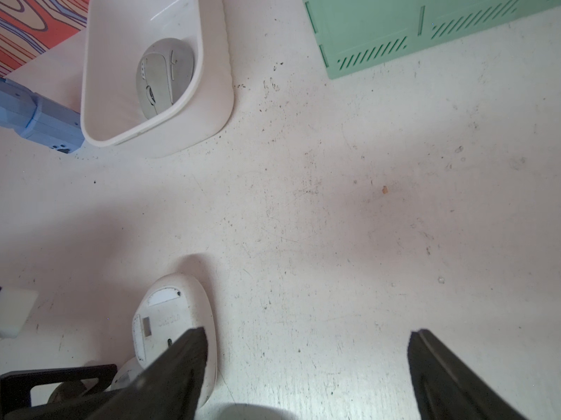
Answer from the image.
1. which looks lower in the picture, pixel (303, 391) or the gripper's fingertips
Pixel (303, 391)
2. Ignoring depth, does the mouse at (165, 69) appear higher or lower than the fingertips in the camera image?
Higher
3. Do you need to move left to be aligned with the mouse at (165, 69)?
Yes
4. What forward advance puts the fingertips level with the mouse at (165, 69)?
245 mm
